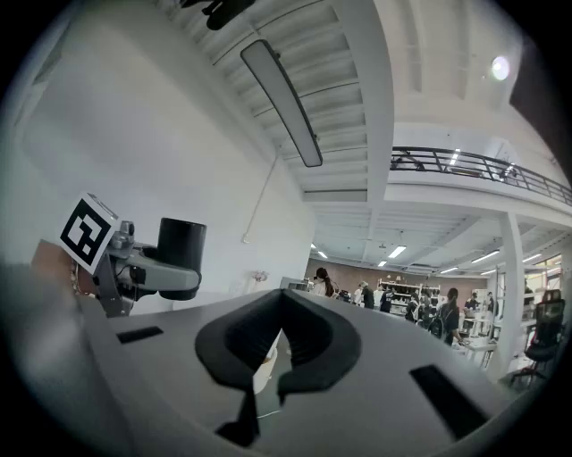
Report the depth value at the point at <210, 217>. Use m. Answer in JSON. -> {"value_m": 1.01}
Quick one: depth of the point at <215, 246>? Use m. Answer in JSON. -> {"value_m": 1.07}
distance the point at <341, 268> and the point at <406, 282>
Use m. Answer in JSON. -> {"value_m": 2.80}
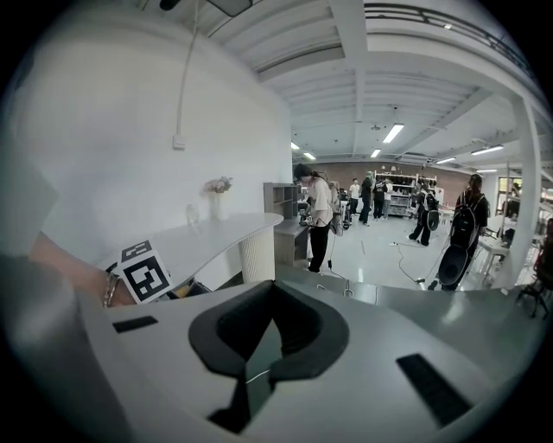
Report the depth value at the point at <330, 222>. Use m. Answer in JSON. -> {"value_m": 1.69}
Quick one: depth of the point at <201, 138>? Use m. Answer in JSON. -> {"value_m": 0.84}
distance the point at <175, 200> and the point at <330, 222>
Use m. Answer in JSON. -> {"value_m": 1.70}
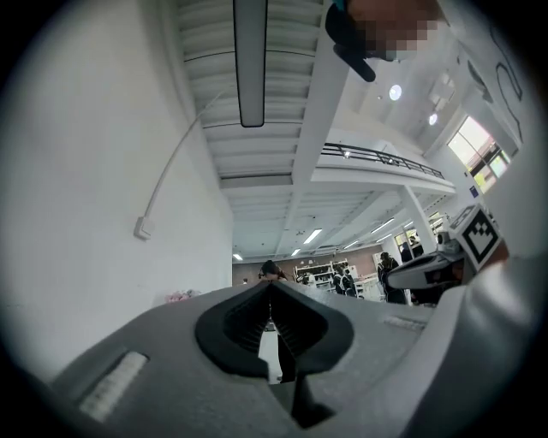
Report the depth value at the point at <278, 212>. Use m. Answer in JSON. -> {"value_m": 2.92}
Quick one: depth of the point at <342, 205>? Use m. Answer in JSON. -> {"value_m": 2.95}
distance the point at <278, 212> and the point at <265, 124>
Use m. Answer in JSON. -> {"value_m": 1.93}
